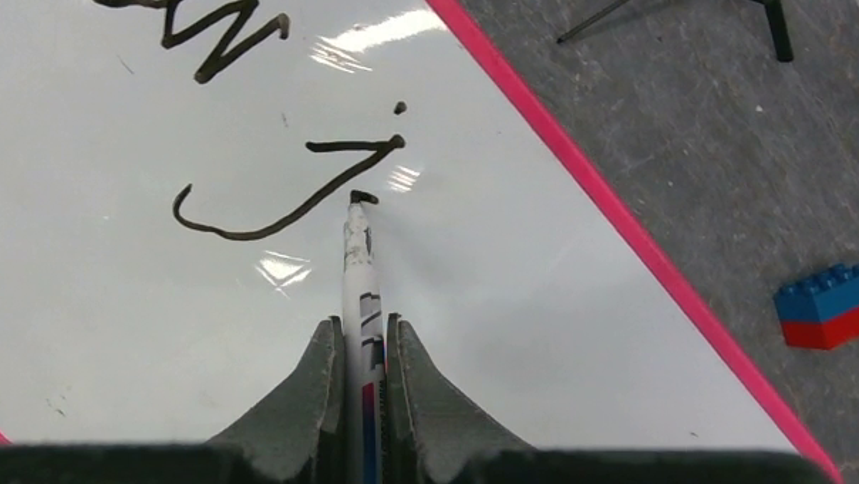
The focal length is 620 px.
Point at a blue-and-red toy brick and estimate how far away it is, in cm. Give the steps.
Location: (832, 305)
Opposite edges: (819, 270), (847, 342)
Apparent size = √((847 − 819)² + (342 − 270)²) = 77 px
Actual size ≈ 5.1 cm
Distance from the camera = focal length × actual size / apparent size = 620 × 5.1 / 77 = 41.1 cm
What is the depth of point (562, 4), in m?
0.401
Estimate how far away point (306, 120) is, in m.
0.184
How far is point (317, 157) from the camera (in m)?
0.188
